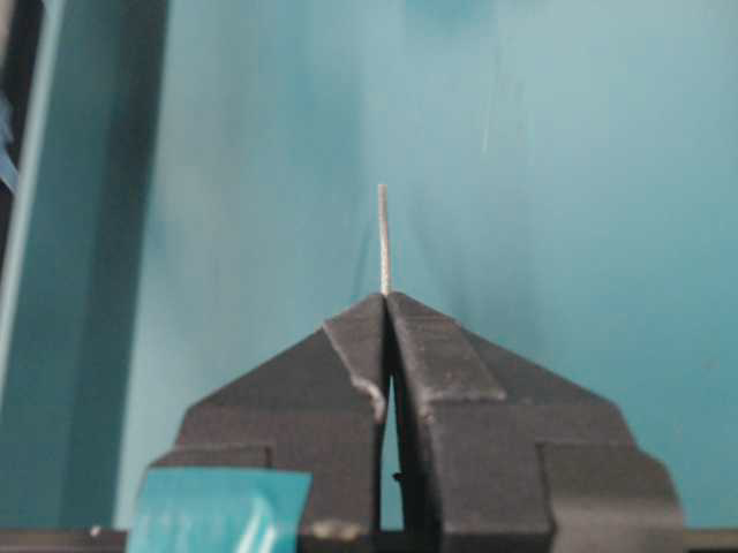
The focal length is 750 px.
Estimate depth: point (x=319, y=342). (Unit: centimeters) 11.1
Am I right that point (x=518, y=168) is closer to the camera than point (x=551, y=403), or not? Yes or no? No.
How far into the scene is point (x=608, y=249), counting from the camera? (Unit: centimeters) 20.9
Please tell me the depth of point (x=499, y=29) as seen from the camera. (Unit: centimeters) 22.9
